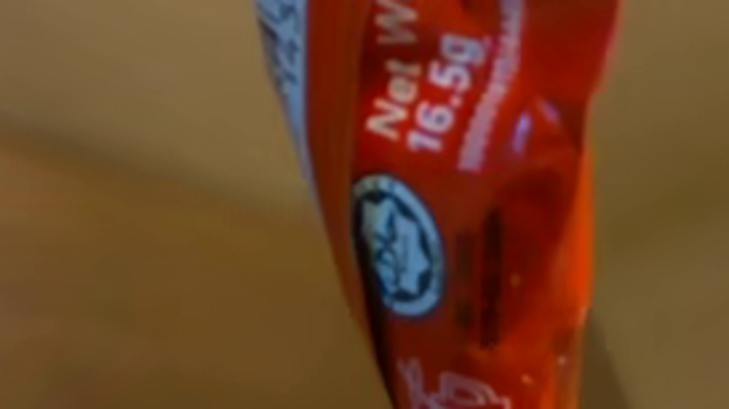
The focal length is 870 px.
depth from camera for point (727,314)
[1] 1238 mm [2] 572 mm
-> 2
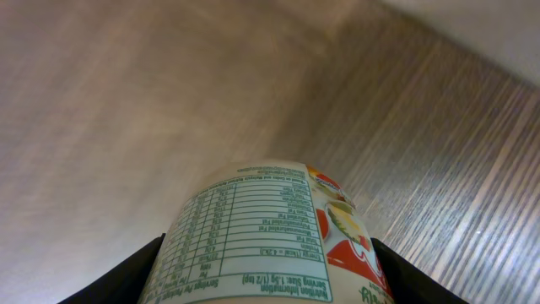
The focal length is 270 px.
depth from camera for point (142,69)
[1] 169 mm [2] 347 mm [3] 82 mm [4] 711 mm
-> 1
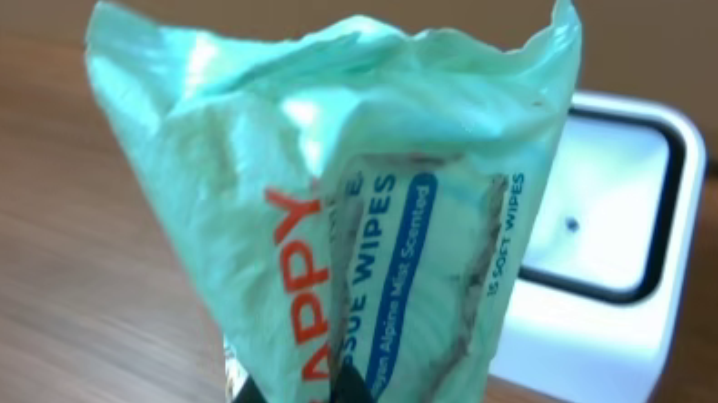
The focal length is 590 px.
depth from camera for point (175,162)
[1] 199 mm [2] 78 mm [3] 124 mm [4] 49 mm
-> 2
